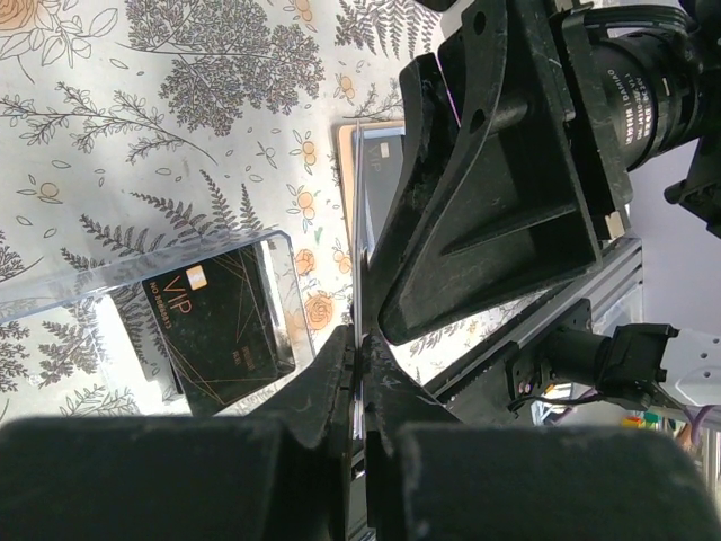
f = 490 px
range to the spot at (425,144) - 20.3cm
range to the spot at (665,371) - 46.3cm
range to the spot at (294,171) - 33.8cm
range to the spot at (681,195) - 23.0cm
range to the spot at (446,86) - 20.6cm
